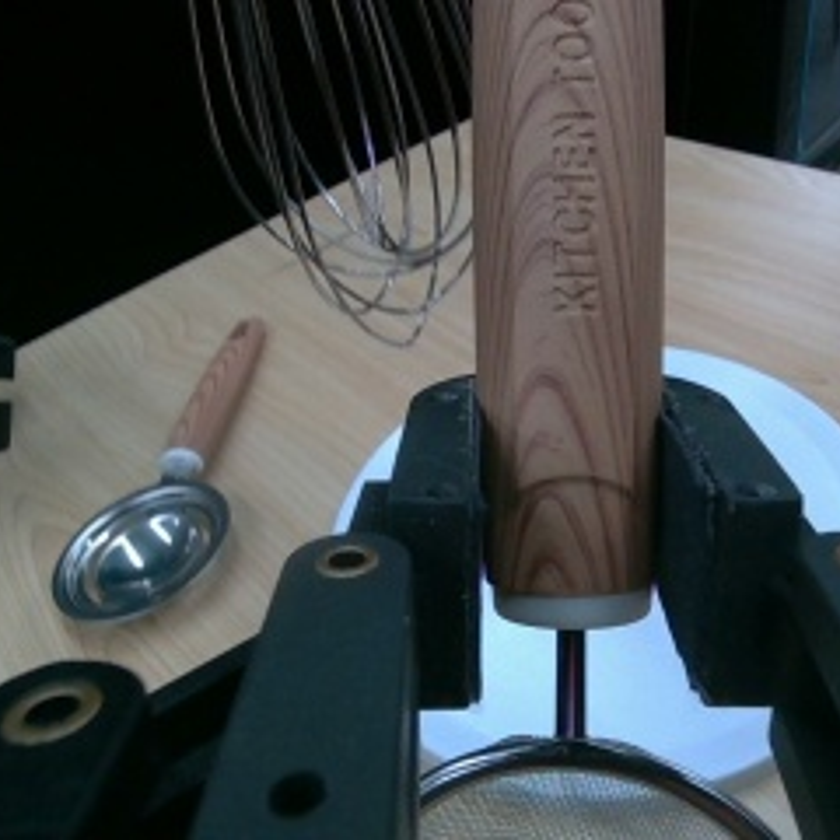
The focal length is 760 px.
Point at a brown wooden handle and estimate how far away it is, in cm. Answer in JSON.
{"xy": [568, 75], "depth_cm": 9.1}
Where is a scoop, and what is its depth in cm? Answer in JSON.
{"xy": [141, 551], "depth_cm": 30.8}
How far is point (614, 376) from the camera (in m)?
0.094
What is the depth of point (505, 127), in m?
0.094
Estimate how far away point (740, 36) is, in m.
1.400
